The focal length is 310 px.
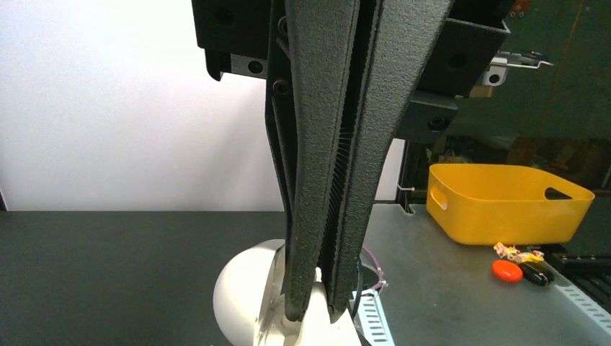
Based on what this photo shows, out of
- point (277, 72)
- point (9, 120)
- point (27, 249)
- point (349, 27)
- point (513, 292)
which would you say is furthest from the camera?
point (9, 120)

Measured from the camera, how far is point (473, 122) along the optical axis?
2.598 metres

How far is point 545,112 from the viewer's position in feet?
8.593

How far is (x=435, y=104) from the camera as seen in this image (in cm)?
11.6

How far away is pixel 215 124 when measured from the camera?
2.404 feet

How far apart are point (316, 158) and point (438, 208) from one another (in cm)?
71.4

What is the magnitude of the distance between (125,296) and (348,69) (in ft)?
1.846

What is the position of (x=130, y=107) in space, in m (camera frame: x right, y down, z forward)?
(-0.402, -0.153, 0.702)

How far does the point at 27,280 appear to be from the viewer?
51.8cm

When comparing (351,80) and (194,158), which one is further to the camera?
(194,158)

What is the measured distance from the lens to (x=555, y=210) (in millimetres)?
621

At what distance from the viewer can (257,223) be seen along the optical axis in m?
0.719

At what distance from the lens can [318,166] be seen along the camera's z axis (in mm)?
75

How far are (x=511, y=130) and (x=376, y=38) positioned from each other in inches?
123.15

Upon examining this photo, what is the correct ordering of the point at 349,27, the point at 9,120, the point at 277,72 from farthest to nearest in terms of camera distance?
1. the point at 9,120
2. the point at 277,72
3. the point at 349,27

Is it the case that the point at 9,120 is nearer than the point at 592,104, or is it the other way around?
the point at 9,120

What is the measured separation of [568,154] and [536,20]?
4.104 feet

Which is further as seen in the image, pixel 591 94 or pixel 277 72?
pixel 591 94

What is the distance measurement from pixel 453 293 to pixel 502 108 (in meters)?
2.563

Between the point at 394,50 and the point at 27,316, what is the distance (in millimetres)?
619

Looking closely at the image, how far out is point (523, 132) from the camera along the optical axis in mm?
2673

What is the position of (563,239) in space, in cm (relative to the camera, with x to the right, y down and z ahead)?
(54.2, 13.7, 65.9)

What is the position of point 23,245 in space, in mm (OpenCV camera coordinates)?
(-556, 136, 605)
